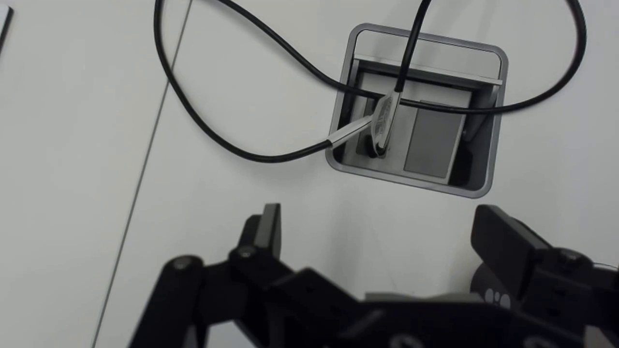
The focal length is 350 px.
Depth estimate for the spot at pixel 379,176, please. About 34.7 cm.
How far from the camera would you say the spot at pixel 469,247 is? About 33.6 cm.
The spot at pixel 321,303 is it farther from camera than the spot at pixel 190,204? No.
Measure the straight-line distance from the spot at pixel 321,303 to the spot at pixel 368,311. About 1.1 cm.
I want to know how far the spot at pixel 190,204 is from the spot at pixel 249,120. About 10.2 cm.
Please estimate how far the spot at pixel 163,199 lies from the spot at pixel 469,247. About 29.9 cm.
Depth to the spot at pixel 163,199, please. About 35.1 cm.
